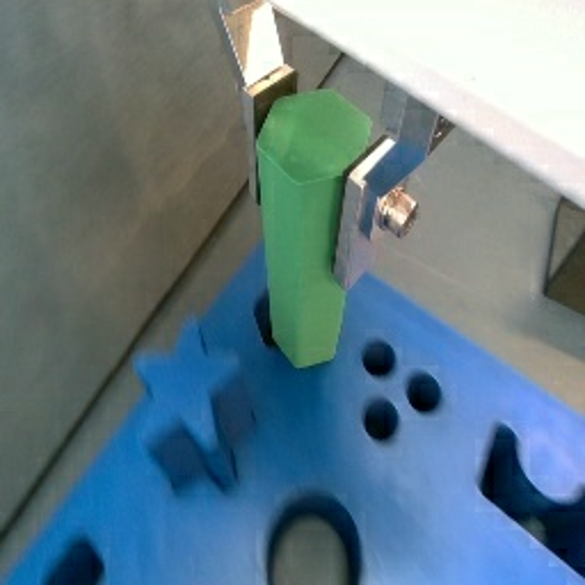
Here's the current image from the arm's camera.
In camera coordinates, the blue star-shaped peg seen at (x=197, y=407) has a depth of 13.4 centimetres.
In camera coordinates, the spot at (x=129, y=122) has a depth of 26.3 centimetres.
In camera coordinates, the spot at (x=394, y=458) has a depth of 17.3 centimetres.
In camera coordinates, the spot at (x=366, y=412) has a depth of 19.0 centimetres.
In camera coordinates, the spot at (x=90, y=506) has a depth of 16.8 centimetres.
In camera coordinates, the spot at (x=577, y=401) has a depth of 23.4 centimetres.
